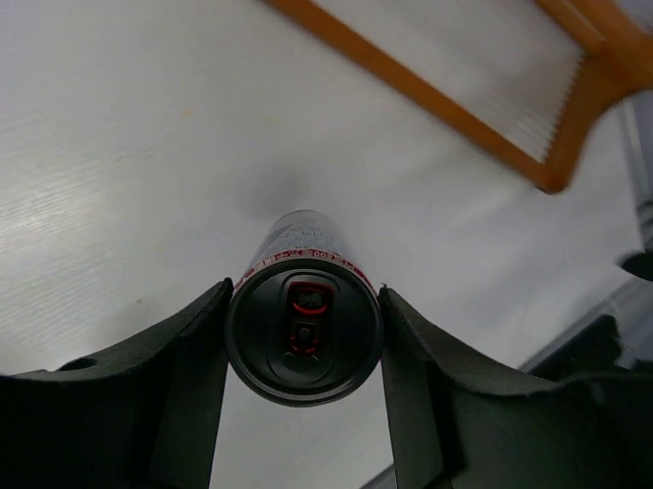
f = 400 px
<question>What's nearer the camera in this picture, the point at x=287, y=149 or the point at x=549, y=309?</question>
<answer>point at x=287, y=149</answer>
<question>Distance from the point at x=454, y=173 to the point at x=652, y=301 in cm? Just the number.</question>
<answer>41.5</answer>
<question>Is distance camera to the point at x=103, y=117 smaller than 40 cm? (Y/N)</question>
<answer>Y</answer>
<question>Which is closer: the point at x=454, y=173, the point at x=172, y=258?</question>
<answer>point at x=172, y=258</answer>
